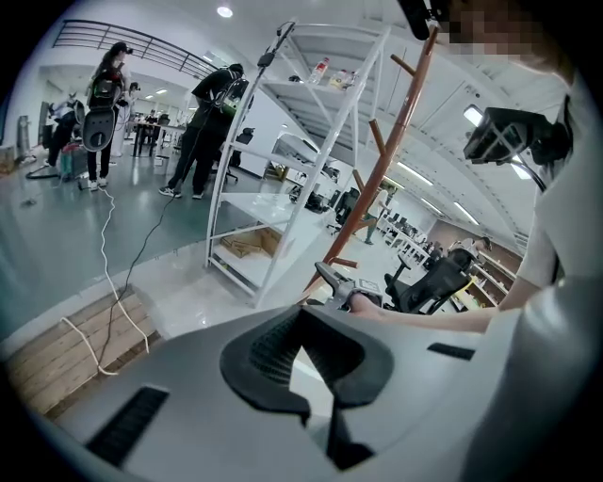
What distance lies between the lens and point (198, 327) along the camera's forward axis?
657mm

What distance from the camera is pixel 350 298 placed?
280 millimetres

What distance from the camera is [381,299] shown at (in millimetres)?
273

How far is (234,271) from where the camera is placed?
1.052 m

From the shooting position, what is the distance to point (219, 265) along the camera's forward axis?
99.9 cm

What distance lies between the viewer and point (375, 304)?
27.6cm

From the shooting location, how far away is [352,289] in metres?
0.286
